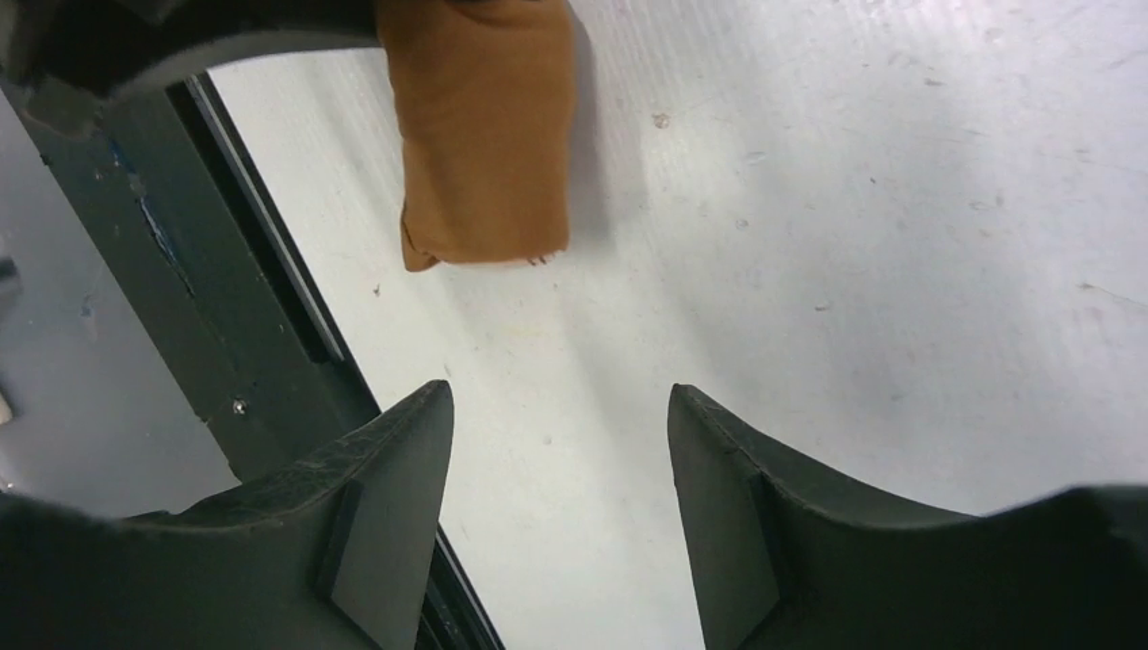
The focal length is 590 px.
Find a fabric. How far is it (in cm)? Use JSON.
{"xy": [479, 54], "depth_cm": 15.8}
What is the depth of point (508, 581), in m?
0.32
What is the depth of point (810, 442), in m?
0.21
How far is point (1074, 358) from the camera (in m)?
0.17
